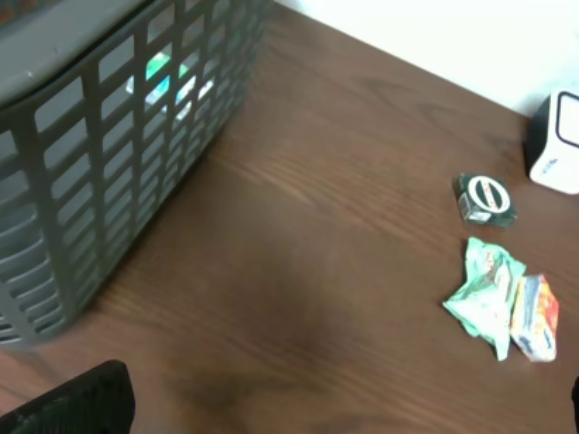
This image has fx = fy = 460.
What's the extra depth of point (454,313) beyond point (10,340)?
0.107 m
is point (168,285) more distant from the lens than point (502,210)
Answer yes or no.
no
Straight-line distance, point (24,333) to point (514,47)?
0.666 m
